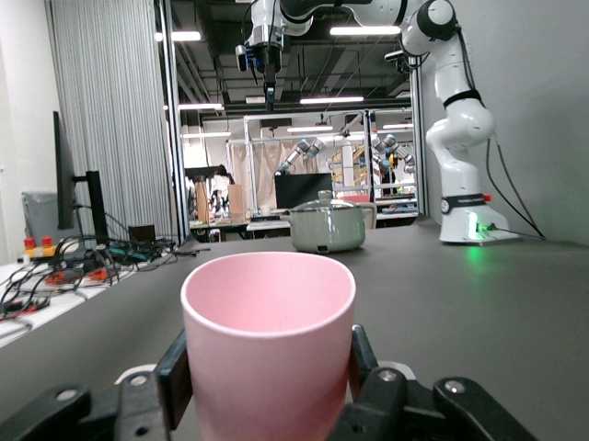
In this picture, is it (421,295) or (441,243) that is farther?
(441,243)

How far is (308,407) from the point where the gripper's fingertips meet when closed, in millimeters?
56

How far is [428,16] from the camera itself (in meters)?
0.94

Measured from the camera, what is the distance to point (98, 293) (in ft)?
2.57

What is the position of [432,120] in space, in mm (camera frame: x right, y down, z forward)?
(613, -472, 1617)

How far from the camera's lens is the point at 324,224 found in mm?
1079

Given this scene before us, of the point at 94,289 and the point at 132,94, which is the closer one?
the point at 94,289

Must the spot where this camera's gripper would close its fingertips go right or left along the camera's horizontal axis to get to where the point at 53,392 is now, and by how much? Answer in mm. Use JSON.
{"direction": "left", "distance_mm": 61}

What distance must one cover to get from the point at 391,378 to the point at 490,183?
3.948 ft

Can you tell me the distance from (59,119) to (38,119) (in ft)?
6.11

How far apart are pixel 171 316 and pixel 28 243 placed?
1.41 m

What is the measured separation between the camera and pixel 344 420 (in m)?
0.09

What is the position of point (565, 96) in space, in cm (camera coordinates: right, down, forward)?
(68.8, -33.0, 90.8)

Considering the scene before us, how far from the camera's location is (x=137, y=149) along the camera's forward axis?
2.73 meters

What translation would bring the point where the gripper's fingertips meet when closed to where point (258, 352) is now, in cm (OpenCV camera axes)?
(-0.1, -2.6, -6.3)

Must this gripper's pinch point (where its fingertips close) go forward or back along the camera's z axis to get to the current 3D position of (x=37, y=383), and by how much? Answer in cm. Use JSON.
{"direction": "forward", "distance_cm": 21.1}

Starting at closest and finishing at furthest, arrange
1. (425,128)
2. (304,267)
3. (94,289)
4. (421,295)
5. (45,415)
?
1. (45,415)
2. (304,267)
3. (421,295)
4. (94,289)
5. (425,128)

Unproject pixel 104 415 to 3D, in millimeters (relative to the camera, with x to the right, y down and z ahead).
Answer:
(-56, 56, 103)

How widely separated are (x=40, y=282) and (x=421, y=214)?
1.55m

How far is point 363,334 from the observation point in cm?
14.7

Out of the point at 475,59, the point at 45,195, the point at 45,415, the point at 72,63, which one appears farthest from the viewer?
the point at 72,63

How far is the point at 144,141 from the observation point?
274.2cm

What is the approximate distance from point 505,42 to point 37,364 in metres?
1.36

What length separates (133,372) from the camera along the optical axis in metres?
0.12

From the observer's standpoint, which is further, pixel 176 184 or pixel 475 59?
pixel 176 184

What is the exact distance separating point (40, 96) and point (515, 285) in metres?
2.98

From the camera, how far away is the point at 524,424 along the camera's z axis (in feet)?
0.83
